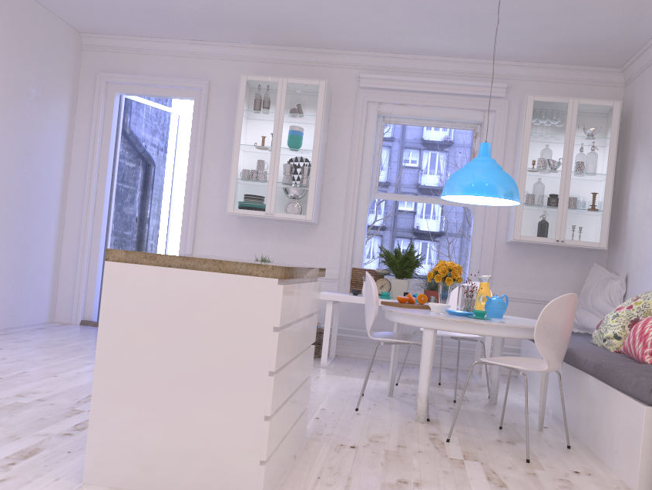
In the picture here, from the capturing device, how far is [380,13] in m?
5.60

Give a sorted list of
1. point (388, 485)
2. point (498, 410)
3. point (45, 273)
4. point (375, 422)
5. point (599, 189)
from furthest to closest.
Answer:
1. point (45, 273)
2. point (599, 189)
3. point (498, 410)
4. point (375, 422)
5. point (388, 485)

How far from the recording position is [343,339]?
6607mm

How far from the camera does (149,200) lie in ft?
25.1

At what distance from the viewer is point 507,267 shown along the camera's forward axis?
6447 mm

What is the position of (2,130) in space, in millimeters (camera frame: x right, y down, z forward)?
(-2735, -963, 5843)

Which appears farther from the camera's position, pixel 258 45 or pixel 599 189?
pixel 258 45

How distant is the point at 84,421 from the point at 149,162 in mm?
4753

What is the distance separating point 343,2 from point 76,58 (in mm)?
3040

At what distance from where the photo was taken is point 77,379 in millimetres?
4235

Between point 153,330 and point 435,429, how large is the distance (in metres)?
1.99

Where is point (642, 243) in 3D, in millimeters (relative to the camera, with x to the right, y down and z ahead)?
(2530, -12, 5436)

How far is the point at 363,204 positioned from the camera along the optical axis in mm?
6670

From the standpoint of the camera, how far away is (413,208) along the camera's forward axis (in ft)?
32.5

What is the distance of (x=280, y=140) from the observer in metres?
6.35

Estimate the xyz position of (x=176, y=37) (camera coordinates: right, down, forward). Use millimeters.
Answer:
(-1466, -2038, 6797)

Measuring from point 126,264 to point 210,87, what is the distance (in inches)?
186

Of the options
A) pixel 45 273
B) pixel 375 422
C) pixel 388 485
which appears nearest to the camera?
pixel 388 485

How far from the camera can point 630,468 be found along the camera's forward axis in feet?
10.0

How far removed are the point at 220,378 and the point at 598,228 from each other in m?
4.58

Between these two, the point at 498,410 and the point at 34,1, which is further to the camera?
the point at 34,1

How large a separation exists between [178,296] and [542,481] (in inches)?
71.7
